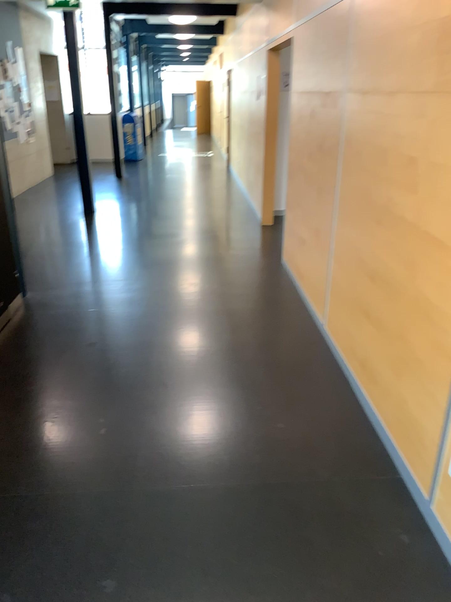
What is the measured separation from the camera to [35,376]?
2.96 m

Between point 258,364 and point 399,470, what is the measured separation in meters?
1.14

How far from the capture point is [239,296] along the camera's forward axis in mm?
4137

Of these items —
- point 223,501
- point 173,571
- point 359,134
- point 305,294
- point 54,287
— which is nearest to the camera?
point 173,571

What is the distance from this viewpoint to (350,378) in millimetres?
2891

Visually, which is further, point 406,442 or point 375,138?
point 375,138

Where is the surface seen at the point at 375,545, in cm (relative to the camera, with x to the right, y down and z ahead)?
(56, 93, 186)

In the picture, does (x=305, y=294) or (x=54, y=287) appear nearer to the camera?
(x=305, y=294)

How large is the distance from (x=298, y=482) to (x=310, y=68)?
2.87 metres

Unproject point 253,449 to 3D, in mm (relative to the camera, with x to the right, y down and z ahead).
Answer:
(138, 729, 2363)

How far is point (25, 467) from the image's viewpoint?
223 centimetres

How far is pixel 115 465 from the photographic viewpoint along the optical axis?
2248 millimetres

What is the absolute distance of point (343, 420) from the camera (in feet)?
8.42

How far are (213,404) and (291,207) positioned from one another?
2.13 m

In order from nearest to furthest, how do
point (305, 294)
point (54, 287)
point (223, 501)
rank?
point (223, 501) → point (305, 294) → point (54, 287)

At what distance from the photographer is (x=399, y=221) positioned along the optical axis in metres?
2.13

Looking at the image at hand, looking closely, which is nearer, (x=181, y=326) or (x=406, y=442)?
(x=406, y=442)

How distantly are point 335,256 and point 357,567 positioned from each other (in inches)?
70.9

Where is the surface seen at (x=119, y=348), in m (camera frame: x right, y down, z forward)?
(-0.69, 0.35, 3.30)

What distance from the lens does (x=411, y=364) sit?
206 cm

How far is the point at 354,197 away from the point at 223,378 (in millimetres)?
1271

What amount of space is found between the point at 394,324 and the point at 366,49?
136 centimetres

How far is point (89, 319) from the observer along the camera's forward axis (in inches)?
146
